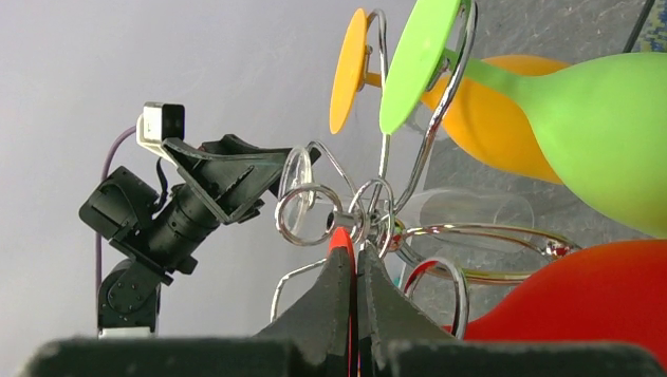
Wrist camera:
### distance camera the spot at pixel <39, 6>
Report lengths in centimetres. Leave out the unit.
77.0

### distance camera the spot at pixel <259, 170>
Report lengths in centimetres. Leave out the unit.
44.0

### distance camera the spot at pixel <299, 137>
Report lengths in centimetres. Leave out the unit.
89.4

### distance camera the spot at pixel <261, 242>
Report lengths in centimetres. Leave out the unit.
87.6

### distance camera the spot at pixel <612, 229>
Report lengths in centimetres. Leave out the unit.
46.0

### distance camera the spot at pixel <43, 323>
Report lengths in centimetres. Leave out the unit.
78.1

